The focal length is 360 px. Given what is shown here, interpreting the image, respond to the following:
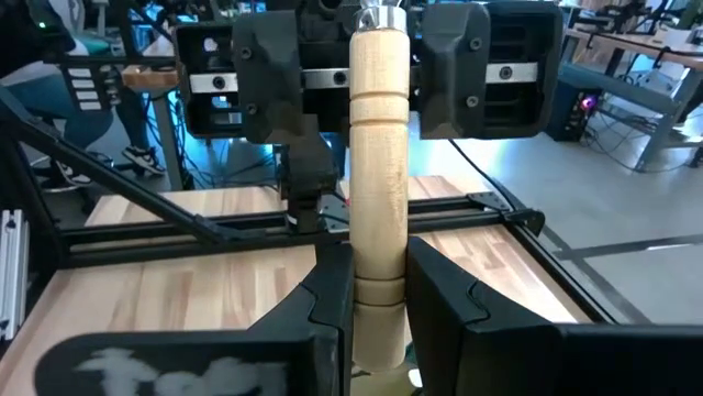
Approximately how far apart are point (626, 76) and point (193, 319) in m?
3.71

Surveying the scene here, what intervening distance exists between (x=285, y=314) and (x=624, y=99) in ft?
11.64

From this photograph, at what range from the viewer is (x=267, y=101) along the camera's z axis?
0.16 m

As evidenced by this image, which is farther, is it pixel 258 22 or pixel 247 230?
pixel 247 230

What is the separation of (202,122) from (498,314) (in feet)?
0.56

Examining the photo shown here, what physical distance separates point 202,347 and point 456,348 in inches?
1.82

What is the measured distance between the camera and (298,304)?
0.07m

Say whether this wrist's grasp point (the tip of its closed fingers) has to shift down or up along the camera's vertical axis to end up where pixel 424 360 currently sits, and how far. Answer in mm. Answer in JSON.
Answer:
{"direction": "down", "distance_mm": 19}

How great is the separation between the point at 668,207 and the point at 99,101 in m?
3.21

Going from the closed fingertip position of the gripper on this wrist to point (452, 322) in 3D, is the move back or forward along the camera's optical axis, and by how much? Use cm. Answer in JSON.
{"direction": "back", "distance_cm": 4.4}

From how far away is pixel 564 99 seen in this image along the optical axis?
2985 millimetres

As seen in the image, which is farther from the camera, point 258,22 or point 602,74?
point 602,74

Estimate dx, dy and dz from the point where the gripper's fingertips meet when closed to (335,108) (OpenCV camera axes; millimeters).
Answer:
(-18, -63, 76)

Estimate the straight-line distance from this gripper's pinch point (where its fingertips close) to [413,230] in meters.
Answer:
0.52

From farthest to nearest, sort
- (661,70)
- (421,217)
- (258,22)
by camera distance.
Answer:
(661,70) → (421,217) → (258,22)

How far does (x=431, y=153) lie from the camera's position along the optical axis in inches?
109.79

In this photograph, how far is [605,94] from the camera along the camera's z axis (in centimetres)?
299.5

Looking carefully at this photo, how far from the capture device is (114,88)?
1.36m

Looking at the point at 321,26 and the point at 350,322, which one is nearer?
the point at 350,322

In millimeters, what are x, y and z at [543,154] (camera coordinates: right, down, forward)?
(1553, -322, 2856)

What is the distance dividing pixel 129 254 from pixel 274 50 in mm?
490

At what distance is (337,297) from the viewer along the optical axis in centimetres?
6.9

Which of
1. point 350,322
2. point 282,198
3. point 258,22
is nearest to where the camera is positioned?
point 350,322

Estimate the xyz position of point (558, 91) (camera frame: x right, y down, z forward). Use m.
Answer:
(1.777, -0.873, 3.022)

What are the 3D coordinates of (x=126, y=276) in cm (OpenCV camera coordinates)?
(-31.2, 11.5, 49.8)

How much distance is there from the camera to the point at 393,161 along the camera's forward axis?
0.09 meters

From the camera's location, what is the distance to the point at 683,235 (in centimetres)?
207.0
